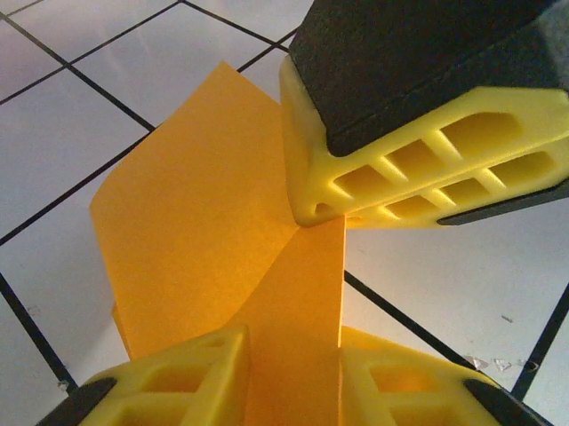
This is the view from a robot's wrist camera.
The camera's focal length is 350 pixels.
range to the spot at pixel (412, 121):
2.2 inches
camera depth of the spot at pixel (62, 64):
9.3 inches
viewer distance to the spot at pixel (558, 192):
2.8 inches
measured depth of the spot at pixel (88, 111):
8.2 inches
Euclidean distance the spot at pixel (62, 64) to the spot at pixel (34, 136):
2.6 inches
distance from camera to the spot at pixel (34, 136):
7.9 inches
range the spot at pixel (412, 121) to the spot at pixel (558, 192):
1.6 inches
